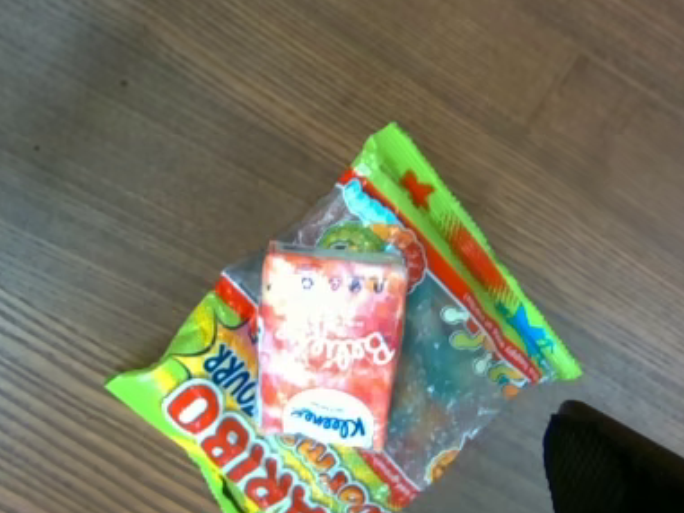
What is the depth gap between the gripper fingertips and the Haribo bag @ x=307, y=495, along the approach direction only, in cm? 10.2
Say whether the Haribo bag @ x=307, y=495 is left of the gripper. No.
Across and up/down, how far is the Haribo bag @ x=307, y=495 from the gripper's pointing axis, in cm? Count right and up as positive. 2.1, -14.0
